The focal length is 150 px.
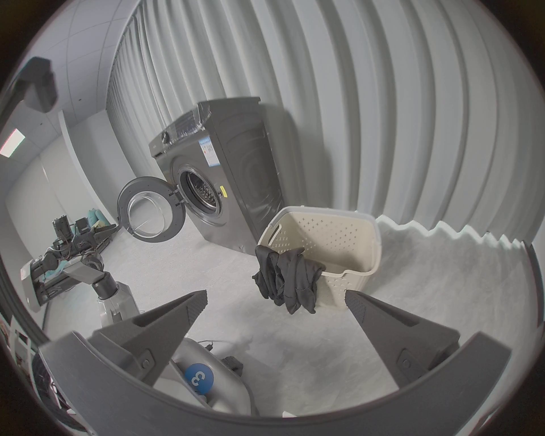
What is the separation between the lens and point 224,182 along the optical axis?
578 millimetres

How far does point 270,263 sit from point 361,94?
853 millimetres

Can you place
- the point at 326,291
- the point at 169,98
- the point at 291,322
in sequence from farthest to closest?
the point at 169,98 > the point at 291,322 > the point at 326,291

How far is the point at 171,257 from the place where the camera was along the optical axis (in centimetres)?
112.3

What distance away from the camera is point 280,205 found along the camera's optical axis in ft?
3.203

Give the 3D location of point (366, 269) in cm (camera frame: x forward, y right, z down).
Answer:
(45.5, 33.0, 18.2)

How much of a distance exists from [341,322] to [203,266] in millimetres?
901

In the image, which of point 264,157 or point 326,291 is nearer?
point 326,291

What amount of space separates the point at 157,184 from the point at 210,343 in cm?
91.0

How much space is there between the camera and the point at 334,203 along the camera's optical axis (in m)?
1.003

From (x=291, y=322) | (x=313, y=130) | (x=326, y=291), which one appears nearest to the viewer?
(x=326, y=291)

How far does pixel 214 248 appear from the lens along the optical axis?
108.8 centimetres

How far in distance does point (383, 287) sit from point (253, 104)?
1089mm

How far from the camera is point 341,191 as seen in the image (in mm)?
883

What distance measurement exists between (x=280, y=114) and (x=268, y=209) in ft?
1.926

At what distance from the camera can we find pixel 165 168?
732 mm

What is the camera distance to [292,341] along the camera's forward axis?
501 millimetres

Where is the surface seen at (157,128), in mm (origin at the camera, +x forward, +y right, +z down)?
(1306, -1384, -1067)

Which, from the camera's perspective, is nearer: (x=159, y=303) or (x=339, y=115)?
(x=339, y=115)

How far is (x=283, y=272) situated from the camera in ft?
1.418

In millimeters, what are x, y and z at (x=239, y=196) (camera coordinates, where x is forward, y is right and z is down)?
(630, -147, -96)

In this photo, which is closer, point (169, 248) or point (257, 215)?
point (257, 215)

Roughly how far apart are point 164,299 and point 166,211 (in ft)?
1.992
